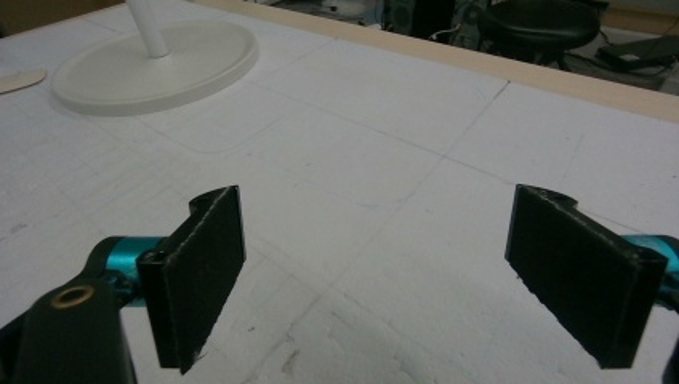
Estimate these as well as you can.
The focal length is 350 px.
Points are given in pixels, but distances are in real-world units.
I'd like to know the distance between the spot at pixel (24, 189) and the spot at pixel (575, 256).
=> I'd say 32.2 centimetres.
What's the distance from my viewpoint to the spot at pixel (188, 263)?
=> 7.0 centimetres, roughly.
Along the viewing direction, how far away is the spot at pixel (349, 18)?
=> The camera is 224.7 centimetres from the spot at pixel (349, 18).
Please determine how far apart the spot at pixel (188, 263) and the spot at pixel (620, 239) are.
=> Close to 8.8 centimetres.
How much distance lies between the spot at pixel (349, 18) and the spot at pixel (492, 120), point to point?
=> Roughly 224.8 centimetres.
